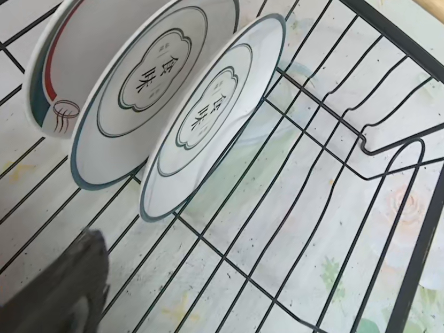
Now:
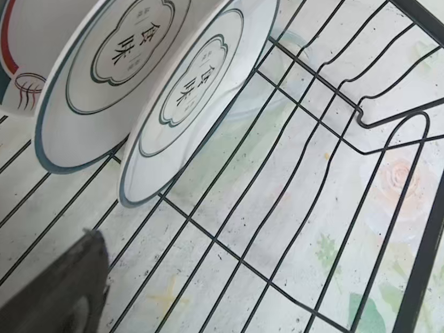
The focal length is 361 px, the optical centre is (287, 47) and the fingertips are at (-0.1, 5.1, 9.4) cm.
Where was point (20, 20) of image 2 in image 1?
[60, 54]
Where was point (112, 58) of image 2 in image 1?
[136, 87]
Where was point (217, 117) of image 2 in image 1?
[228, 142]
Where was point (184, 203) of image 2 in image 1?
[197, 223]
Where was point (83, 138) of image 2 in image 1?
[108, 159]
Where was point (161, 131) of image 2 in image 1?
[177, 153]
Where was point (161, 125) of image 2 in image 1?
[177, 148]
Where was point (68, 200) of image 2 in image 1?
[92, 217]
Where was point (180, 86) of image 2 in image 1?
[195, 112]
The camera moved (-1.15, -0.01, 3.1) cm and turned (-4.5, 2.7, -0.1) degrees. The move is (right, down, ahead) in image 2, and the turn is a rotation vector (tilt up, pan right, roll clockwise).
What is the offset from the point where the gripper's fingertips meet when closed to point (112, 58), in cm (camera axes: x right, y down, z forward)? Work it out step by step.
Match in image 1: (136, 87)
Lens distortion: small
With the camera's turn undone = (136, 87) rotated by (4.5, -2.7, 0.1) degrees = (116, 59)
Parallax in x = 116 - 112 = 4 px, too small to triangulate
Depth ≈ 24.0 cm
Right of the camera = (x - centre x) · depth / focal length = (112 - 287) · 24.0 / 361 = -11.6 cm
Down from the camera = (y - centre y) · depth / focal length = (58 - 47) · 24.0 / 361 = 0.7 cm
From the fingertips = (right, down, depth) - fingertips = (-11.6, 0.7, 24.0) - (-0.1, 5.1, 9.4) = (-11.5, -4.4, 14.6) cm
Is that point where the fingertips would close? no
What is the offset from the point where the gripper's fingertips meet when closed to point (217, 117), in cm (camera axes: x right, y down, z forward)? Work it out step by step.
Match in image 1: (228, 142)
Lens distortion: small
With the camera's turn undone = (228, 142) rotated by (4.5, -2.7, 0.1) degrees = (211, 113)
Parallax in x = 211 - 217 = -6 px, too small to triangulate
Depth ≈ 32.3 cm
Right of the camera ≈ -6.2 cm
Down from the camera ≈ 5.8 cm
From the fingertips = (right, down, depth) - fingertips = (-6.2, 5.8, 32.3) - (-0.1, 5.1, 9.4) = (-6.1, 0.7, 22.9) cm
Is that point where the fingertips would close? no
